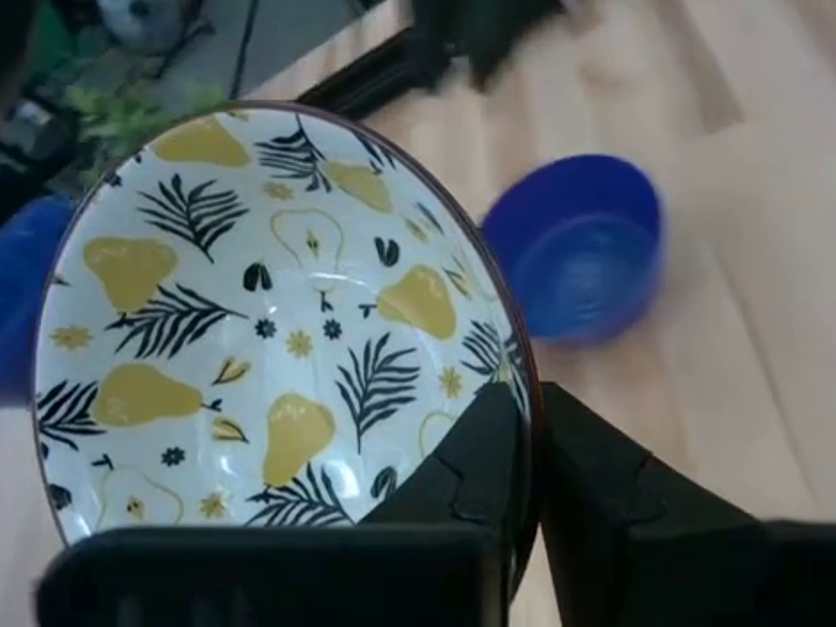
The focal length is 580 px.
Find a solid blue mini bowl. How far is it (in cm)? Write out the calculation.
Pixel: (573, 225)
Endpoints: (548, 166), (625, 329)
Apparent size = sqrt((625 - 548)^2 + (329 - 166)^2) = 180 px
Real size: about 11.3 cm
Distance from the camera = focal length * real size / apparent size = 580 * 11.3 / 180 = 36.4 cm
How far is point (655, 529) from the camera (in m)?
0.057
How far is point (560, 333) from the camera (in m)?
0.346
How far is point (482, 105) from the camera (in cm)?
50.0
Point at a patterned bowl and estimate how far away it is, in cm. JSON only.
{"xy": [280, 332], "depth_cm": 15.4}
